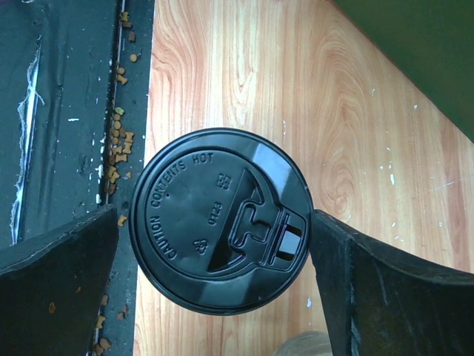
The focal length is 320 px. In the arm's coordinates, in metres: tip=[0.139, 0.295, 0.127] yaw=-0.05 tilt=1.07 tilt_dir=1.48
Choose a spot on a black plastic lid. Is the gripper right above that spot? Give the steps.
Black plastic lid: at (222, 208)
Going straight down, the gripper lands at: (212, 214)
Offset right in the image ≈ 0.005 m
Offset up in the image ≈ 0.002 m
Image right, in the arm's axes = (cos(yaw), sin(yaw)) = (cos(-0.05), sin(-0.05)) = (0.999, -0.050)
Image up, in the arm's axes = (-sin(yaw), cos(yaw)) = (0.050, 0.999)
Move = offset right × image right + offset up × image up = 0.005 × (0.999, -0.050) + 0.002 × (0.050, 0.999) = (0.005, 0.002) m
New position = tip + move = (0.139, 0.295) + (0.005, 0.002) = (0.144, 0.297) m
Distance to move = √(0.005² + 0.002²) = 0.005 m
Lined up (within 0.02 m)? 0.005 < 0.02, so yes
